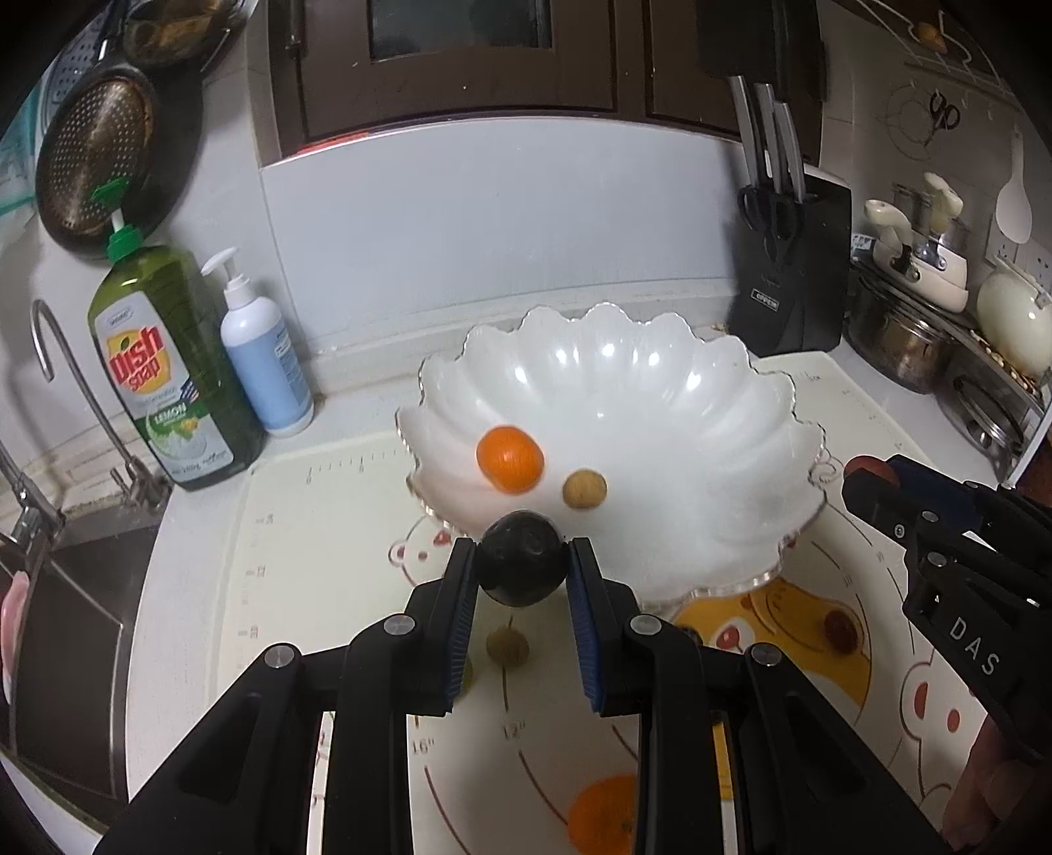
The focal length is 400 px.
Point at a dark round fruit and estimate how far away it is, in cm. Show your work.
Location: (520, 556)
Edge pixels: (494, 523), (544, 597)
Span in pixels = √((544 − 494)² + (597 − 523)²) = 89 px
Actual span ≈ 2.6 cm
Depth = focal length × actual span ÷ span in pixels = 400 × 2.6 ÷ 89 = 11.7 cm
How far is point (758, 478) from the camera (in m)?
0.253
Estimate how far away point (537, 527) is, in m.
0.114
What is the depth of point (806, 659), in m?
0.175
